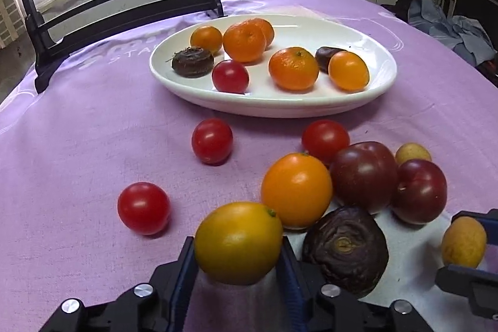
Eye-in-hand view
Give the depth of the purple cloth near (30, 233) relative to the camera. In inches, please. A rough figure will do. 5
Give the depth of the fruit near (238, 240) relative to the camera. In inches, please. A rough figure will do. 4
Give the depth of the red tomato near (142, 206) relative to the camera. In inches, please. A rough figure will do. 5
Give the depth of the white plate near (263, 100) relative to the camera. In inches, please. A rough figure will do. 6
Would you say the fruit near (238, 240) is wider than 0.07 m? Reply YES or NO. NO.
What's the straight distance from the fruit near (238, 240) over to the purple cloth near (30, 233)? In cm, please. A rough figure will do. 16
